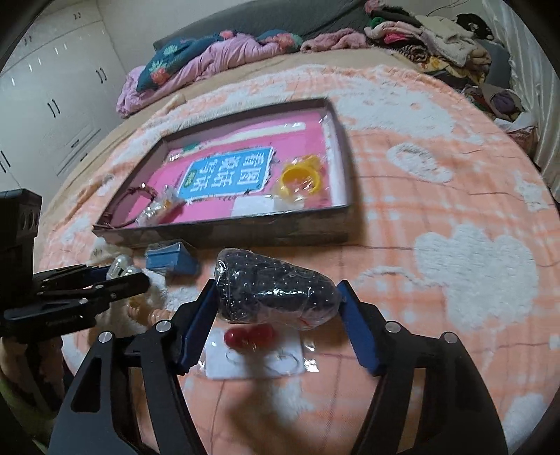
- Quick one: depth of the card at column 250, row 336? Measure in millimeters. Reply in plain English.
- Looks like 122 mm.
- camera to the point at column 350, row 316 distance pls
Measure in millimeters. Reply in plain English.
- Close to 91 mm.
- Estimate, in the real 3D scene, the distance from the card at column 250, row 336 to the point at column 396, row 119. Measure in millimeters. Reply in plain English.
- roughly 340 mm
- Tell me the distance from the viewpoint to the point at column 426, row 326. Measure in millimeters. Reply in plain English.
- Its depth is about 106 mm.
- How far away does the peach blanket at column 437, row 210 sit from the point where this was shot? Measure in millimeters. Reply in plain English.
- 151 mm from the camera.
